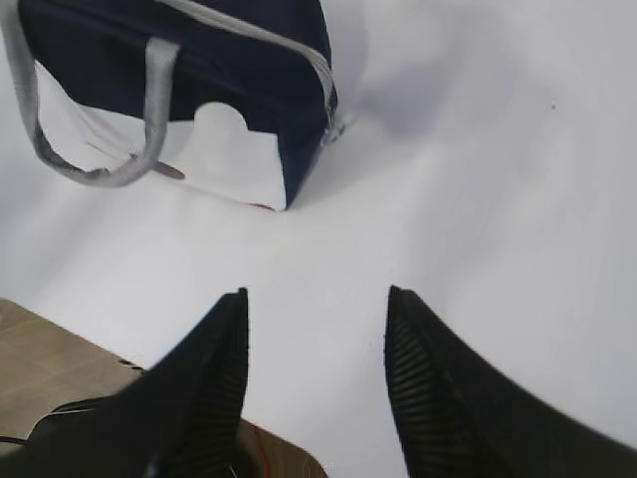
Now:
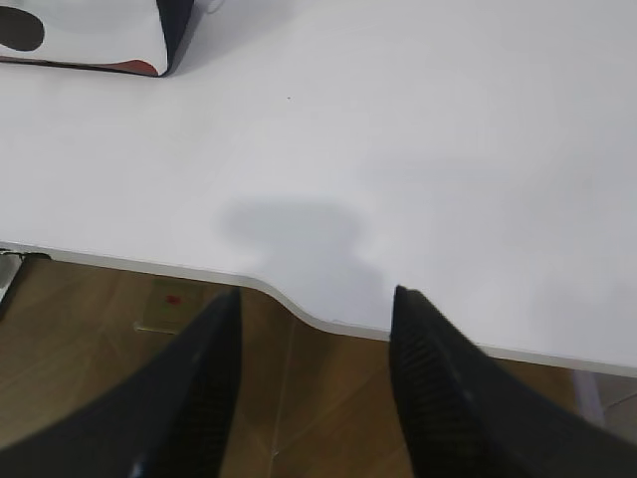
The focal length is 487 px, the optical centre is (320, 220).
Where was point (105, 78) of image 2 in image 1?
[230, 205]
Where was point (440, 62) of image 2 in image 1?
[550, 246]
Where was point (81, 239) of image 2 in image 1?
hidden
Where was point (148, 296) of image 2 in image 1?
hidden
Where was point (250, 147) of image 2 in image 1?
[334, 312]
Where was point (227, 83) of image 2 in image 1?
[332, 232]
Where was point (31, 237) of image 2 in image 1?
[153, 363]
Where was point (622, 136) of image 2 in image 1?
out of view
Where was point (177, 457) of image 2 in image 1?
on the gripper
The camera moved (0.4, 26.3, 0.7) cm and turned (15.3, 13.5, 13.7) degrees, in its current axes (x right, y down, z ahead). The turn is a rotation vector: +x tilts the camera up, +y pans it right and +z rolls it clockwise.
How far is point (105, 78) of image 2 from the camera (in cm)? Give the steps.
Same point in image 1: (230, 205)
Lens distortion: small
Corrected for the turn = (230, 205) rotated by (-15.3, -13.5, -13.7) degrees = (114, 380)
Disparity in y = 380 - 78 = 302 px
Pixels from centre = 380 - 220 = 160 px
Depth = (focal length * move down - pixels from centre * move ahead) / disparity = (487 * 26.3 - 160 * 0.7) / 302 = (12808.1 - 112) / 302 = 12696.1 / 302 = 42.0 cm
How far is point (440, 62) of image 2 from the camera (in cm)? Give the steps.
Same point in image 1: (550, 246)
Lens distortion: small
Corrected for the turn = (550, 246) rotated by (-15.3, -13.5, -13.7) degrees = (442, 332)
Disparity in y = 332 - 62 = 270 px
Pixels from centre = 332 - 220 = 112 px
Depth = (focal length * move down - pixels from centre * move ahead) / disparity = (487 * 26.3 - 112 * 0.7) / 270 = (12808.1 - 78.4) / 270 = 12729.7 / 270 = 47.1 cm
